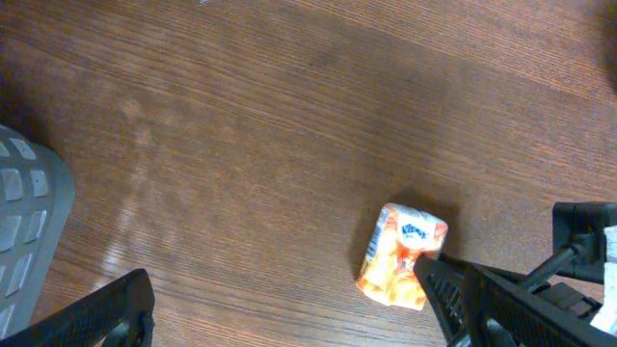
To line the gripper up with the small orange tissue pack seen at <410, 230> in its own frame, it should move 3.2 inches right and 3.1 inches down.
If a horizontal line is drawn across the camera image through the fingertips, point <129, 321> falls below it.
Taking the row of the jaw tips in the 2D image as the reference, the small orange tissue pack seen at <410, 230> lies above it.
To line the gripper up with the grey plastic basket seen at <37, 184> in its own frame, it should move 7.0 inches left and 0.9 inches down.
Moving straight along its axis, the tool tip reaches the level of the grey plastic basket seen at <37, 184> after 4.2 inches.
